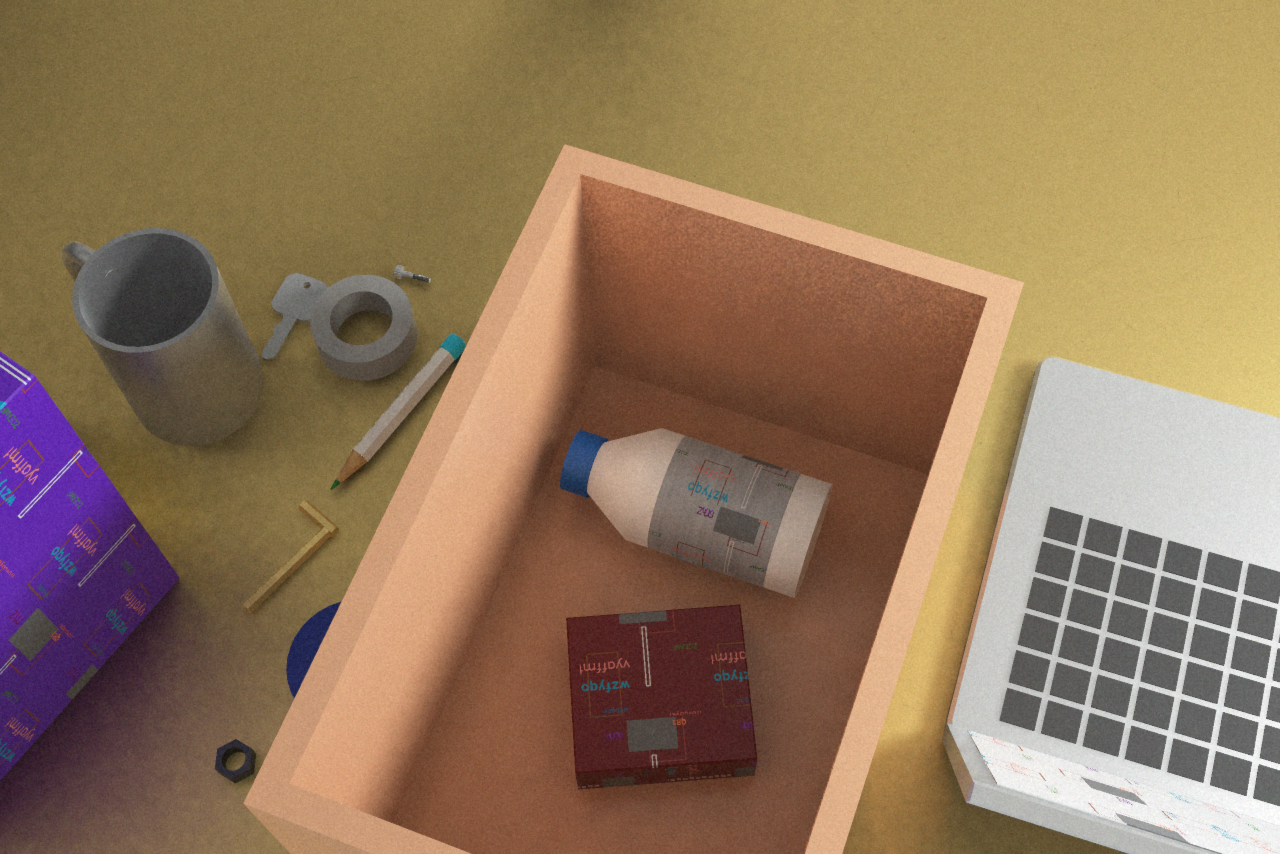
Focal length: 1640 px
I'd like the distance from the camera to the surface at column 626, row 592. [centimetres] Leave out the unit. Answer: 78.1
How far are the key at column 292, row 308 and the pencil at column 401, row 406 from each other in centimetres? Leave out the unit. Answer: 8.8
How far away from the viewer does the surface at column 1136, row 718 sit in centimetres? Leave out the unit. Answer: 73.9
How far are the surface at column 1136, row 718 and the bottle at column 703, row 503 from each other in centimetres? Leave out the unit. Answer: 21.8
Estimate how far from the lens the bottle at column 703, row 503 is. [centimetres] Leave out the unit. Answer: 74.2
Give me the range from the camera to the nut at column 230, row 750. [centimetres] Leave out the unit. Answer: 74.6
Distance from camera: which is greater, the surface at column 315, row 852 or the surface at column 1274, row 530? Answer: surface at column 1274, row 530
